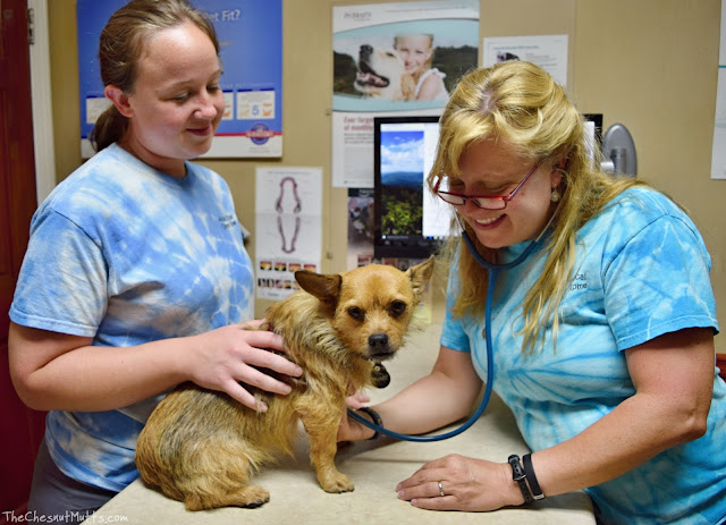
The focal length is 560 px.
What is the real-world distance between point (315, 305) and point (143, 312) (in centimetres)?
35

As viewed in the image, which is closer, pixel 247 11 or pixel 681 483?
pixel 681 483

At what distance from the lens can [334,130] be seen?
6.85ft

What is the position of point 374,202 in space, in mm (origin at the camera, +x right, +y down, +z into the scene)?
(43, -219, 2062)

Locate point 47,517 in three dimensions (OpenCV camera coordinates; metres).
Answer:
(-0.66, 0.54, 1.19)

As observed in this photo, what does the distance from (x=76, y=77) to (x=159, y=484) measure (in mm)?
1873

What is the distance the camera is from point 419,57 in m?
1.99

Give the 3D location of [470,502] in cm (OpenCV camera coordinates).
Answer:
(20, 44, 104)

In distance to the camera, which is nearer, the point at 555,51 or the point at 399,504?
the point at 399,504

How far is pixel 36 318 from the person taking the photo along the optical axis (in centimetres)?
102

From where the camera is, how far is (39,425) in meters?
2.33

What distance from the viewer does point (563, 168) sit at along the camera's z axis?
1.10m

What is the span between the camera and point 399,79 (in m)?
2.01

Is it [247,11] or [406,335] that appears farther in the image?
[247,11]

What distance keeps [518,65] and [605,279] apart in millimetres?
441

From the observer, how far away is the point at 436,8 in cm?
194

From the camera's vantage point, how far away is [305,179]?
2129 millimetres

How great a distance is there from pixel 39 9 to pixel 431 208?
175 cm

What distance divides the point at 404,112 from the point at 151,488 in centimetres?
146

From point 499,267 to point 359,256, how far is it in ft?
3.27

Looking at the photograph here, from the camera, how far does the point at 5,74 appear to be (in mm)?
2150
